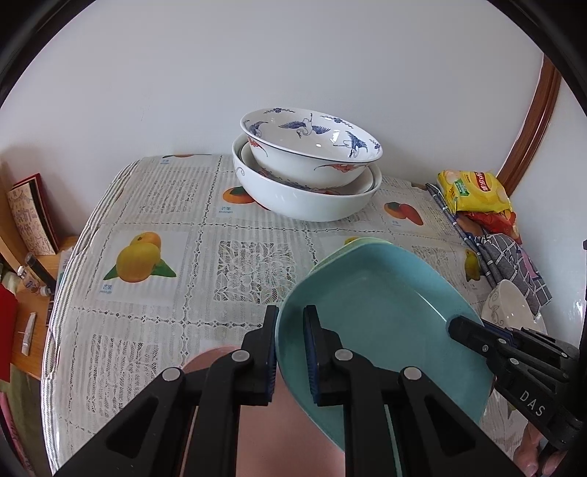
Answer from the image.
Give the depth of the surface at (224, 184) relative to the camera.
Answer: It's roughly 302 mm from the lens.
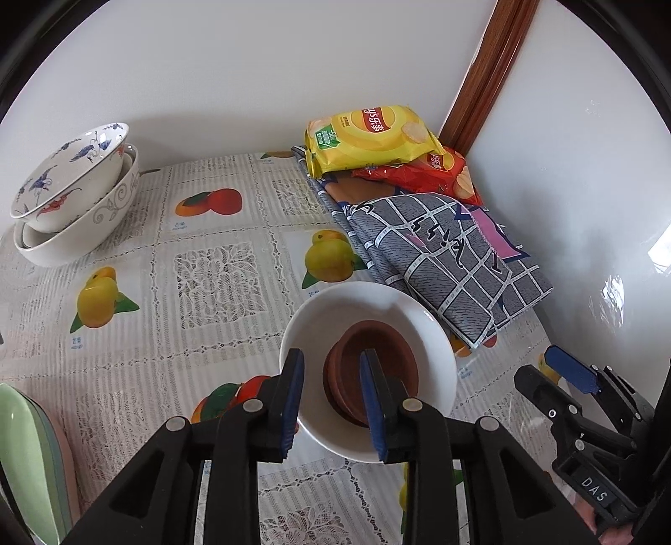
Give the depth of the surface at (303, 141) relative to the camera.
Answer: It's roughly 385 mm from the lens.
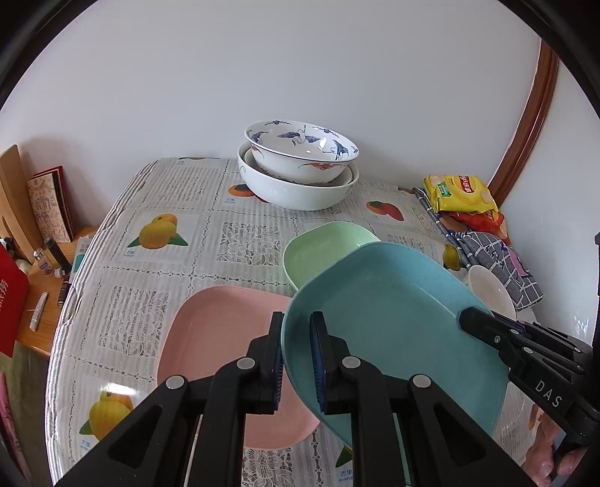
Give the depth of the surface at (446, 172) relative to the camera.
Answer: It's roughly 506 mm from the lens.
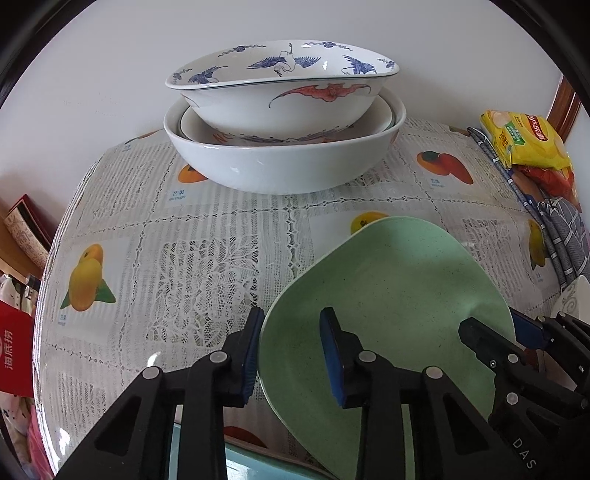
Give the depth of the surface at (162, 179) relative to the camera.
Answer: It's roughly 192 mm from the lens.
